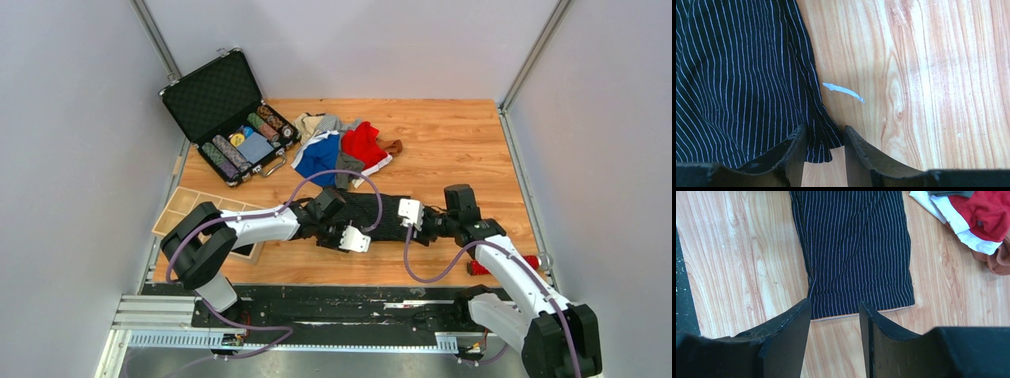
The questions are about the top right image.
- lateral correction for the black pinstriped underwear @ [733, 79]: left
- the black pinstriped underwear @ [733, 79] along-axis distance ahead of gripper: 3 cm
